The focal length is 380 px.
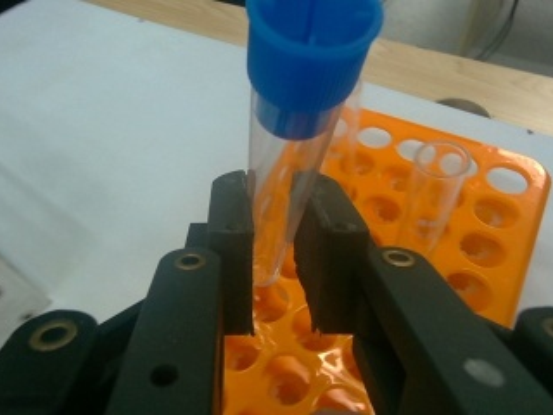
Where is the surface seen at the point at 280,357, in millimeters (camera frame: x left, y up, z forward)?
(-1, -58, 145)

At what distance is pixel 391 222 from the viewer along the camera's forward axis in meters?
0.181

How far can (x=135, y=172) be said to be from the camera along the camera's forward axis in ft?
0.907

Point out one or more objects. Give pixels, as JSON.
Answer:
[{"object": "blue cap", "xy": [303, 113]}]

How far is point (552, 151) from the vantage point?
26.6 cm

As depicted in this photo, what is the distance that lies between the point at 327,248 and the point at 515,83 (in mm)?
346

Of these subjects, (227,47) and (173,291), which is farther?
(227,47)

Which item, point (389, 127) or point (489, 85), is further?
point (489, 85)

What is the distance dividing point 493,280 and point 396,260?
0.345 ft

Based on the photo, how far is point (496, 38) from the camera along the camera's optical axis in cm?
131.9

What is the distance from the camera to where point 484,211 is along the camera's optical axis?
183 millimetres

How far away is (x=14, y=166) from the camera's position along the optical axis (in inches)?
11.32

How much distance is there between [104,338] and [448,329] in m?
0.056

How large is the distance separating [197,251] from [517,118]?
326 millimetres

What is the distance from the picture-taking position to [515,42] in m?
1.351

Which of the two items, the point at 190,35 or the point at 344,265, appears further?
the point at 190,35

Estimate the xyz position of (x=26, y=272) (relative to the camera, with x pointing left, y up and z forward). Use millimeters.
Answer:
(161, -42, 229)

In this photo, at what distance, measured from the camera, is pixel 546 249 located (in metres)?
0.222
